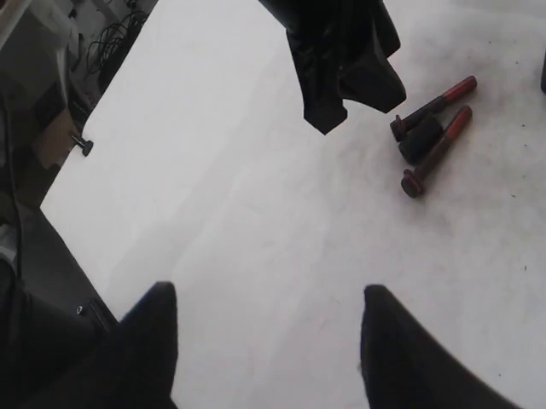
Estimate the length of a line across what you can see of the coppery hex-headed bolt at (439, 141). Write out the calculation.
Actual size ≈ 8.0 cm
Endpoints: (406, 193), (462, 107)
Size in pixels = √((462 − 406)² + (193 − 107)²) = 103 px
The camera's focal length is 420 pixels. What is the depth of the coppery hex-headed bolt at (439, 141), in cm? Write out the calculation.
Distance from the camera = focal length × actual size / size in pixels = 420 × 8.0 / 103 = 32.6 cm
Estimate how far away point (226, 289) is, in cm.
38.0
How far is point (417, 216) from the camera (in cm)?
31.2
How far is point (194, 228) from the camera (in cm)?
43.6
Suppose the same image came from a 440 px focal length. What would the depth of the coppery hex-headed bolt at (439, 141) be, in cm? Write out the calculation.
Distance from the camera = focal length × actual size / size in pixels = 440 × 8.0 / 103 = 34.2 cm
